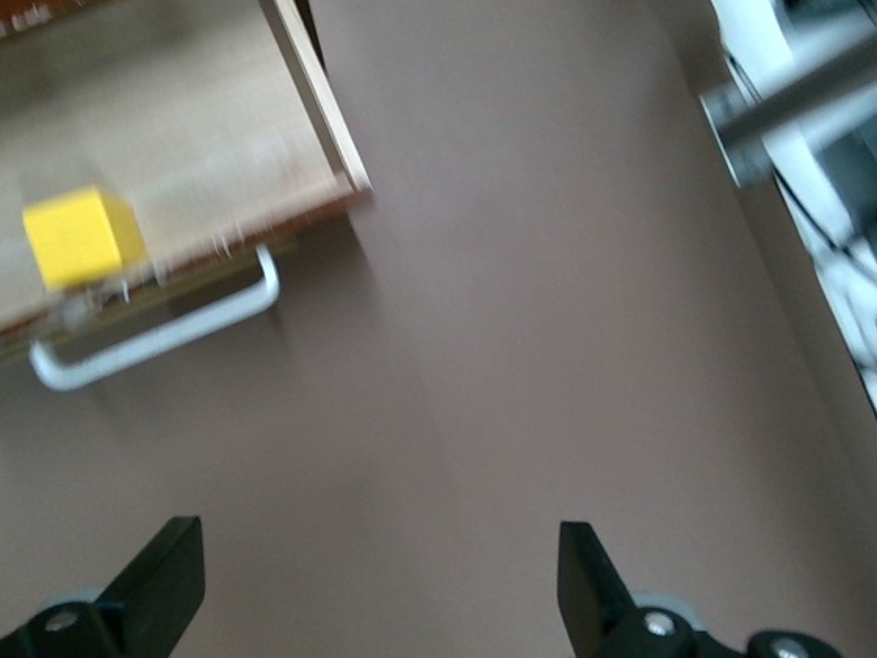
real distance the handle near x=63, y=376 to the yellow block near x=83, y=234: 9 cm.
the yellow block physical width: 6 cm.
